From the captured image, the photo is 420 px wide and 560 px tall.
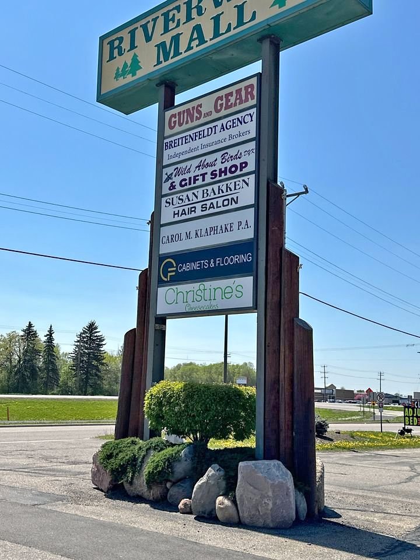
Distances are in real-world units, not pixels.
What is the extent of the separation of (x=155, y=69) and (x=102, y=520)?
8.35 meters

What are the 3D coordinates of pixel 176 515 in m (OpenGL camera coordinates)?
(-0.46, -3.21, -7.73)

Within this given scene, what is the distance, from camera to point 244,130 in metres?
9.83

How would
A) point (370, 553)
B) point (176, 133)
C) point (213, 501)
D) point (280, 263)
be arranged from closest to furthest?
point (370, 553), point (213, 501), point (280, 263), point (176, 133)

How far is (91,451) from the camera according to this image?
1714 centimetres

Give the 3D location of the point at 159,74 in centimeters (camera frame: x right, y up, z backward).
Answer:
(-100, 409, -1130)

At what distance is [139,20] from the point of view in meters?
12.0

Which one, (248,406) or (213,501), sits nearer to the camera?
(213,501)

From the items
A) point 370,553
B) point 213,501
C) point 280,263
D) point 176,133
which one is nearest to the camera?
point 370,553

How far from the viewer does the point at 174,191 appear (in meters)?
10.8

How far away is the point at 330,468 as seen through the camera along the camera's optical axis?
15.2 metres

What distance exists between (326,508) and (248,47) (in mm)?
7958

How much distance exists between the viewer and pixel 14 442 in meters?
18.8

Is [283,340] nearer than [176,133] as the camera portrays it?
Yes

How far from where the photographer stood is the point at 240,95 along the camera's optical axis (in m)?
10.0

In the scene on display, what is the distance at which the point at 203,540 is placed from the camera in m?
6.46

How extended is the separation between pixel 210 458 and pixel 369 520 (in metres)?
2.39

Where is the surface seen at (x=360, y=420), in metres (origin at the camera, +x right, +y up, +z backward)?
(15.38, -14.31, -57.94)

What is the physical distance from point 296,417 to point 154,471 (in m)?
2.26

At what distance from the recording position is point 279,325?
8.80 m

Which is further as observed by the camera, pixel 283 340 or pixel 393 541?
pixel 283 340

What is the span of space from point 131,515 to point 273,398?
8.60ft

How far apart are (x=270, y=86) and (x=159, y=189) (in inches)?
114
